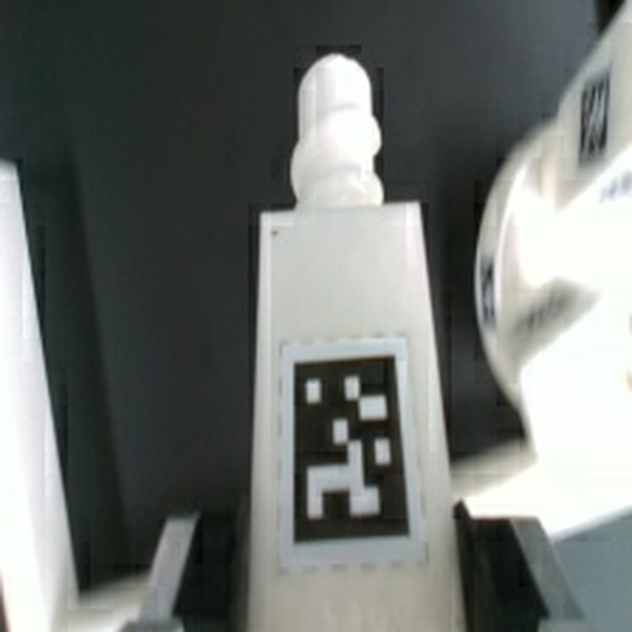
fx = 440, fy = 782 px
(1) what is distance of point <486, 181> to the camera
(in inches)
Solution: That's 9.9 in.
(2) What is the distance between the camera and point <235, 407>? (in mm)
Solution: 259 mm or so.
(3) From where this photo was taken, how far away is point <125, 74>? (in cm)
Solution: I'd say 25.1 cm.
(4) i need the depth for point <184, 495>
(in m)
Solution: The depth is 0.263 m.
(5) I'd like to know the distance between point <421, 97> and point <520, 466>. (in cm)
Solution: approx 12.3 cm
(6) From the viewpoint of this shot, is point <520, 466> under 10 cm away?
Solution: no
